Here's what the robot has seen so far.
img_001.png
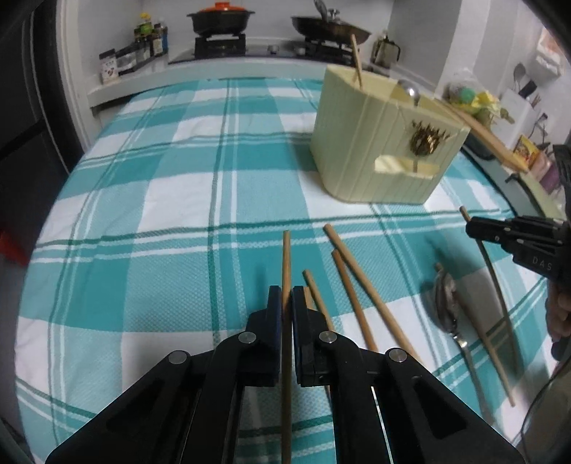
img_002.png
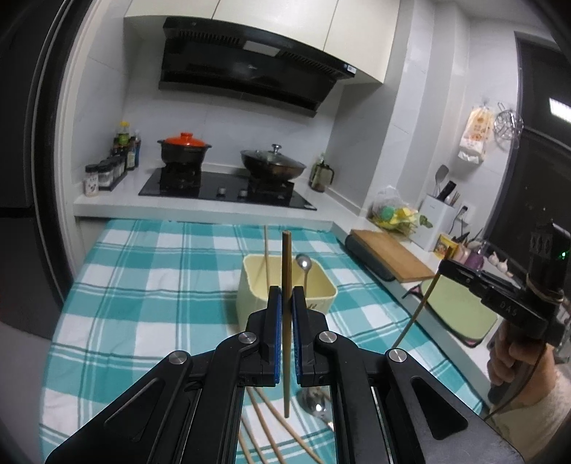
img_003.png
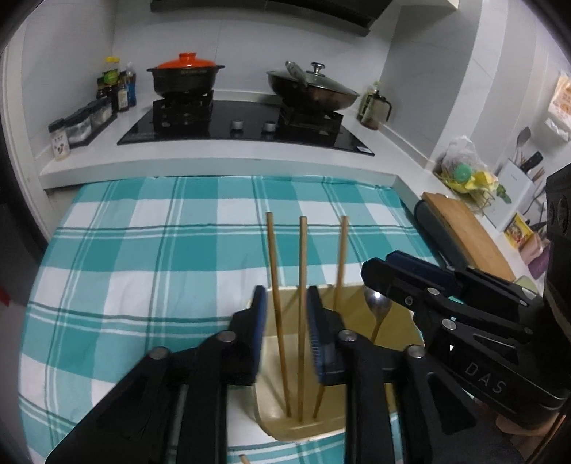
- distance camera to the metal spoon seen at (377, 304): 0.193 m
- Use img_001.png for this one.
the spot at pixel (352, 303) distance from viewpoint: 0.170 m
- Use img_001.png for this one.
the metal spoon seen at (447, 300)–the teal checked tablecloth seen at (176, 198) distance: 0.283 m
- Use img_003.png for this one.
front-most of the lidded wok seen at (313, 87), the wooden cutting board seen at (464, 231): The wooden cutting board
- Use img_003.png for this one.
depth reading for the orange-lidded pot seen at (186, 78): 0.480 m
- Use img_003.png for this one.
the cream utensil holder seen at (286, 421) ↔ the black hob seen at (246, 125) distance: 0.669 m
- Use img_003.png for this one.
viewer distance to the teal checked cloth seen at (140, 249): 0.312 m
